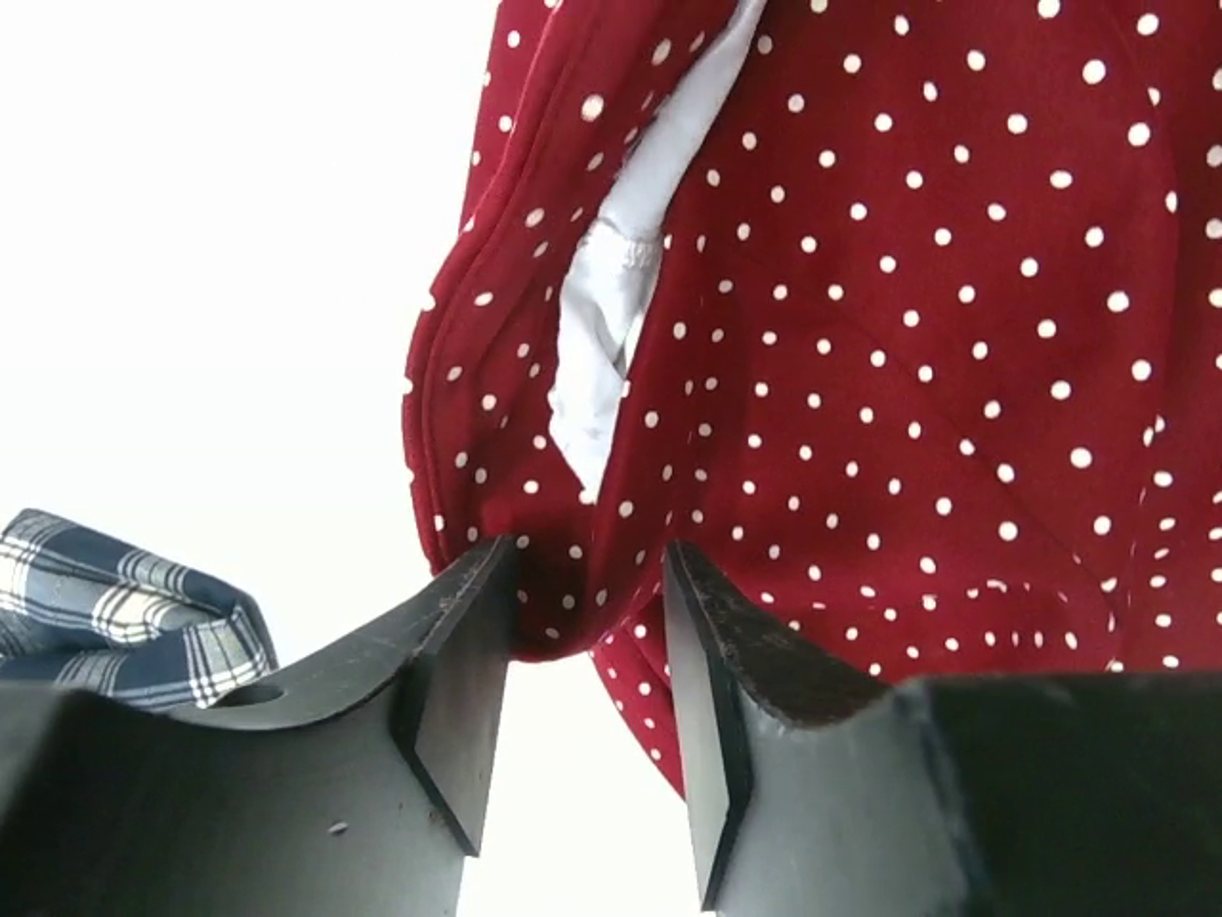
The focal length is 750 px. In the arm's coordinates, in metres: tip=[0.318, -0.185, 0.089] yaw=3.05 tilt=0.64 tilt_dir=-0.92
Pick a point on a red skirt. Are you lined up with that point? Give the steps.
Red skirt: at (923, 402)
Going straight down, the gripper lands at: (594, 542)
Error right in the image ~ 0.055 m
Error up in the image ~ 0.026 m
Image right, in the arm's axes = (cos(yaw), sin(yaw)) = (cos(3.05), sin(3.05)) = (-0.996, 0.091)
Image up, in the arm's axes = (-sin(yaw), cos(yaw)) = (-0.091, -0.996)
Move = error right * image right + error up * image up = 0.055 * (-0.996, 0.091) + 0.026 * (-0.091, -0.996) = (-0.057, -0.021) m
New position = tip + move = (0.318, -0.185) + (-0.057, -0.021) = (0.261, -0.206) m
Distance to move = sqrt((-0.057)**2 + (-0.021)**2) = 0.061 m
Lined up (within 0.02 m)? 0.061 >= 0.02, so no
